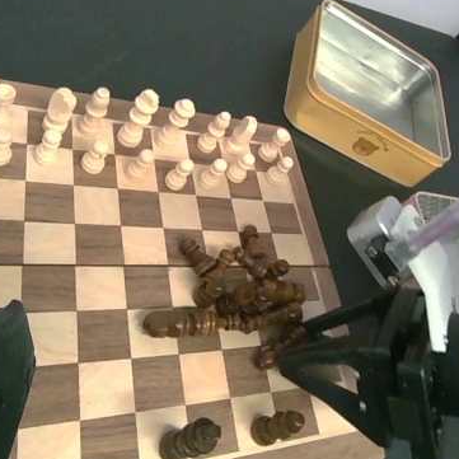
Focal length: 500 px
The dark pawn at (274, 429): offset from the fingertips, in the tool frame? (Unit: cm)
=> It's 1.3 centimetres right, 19.4 centimetres down and 12.4 centimetres forward.
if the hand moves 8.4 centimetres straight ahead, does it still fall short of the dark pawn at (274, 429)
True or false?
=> true
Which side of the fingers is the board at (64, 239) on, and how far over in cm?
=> It comes to 12.0 centimetres left.
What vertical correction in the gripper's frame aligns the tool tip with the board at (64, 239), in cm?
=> The up/down offset of the board at (64, 239) from the tool axis, in the gripper's frame, is 10.6 centimetres down.
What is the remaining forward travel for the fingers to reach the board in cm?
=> 19.0 centimetres along the approach axis.
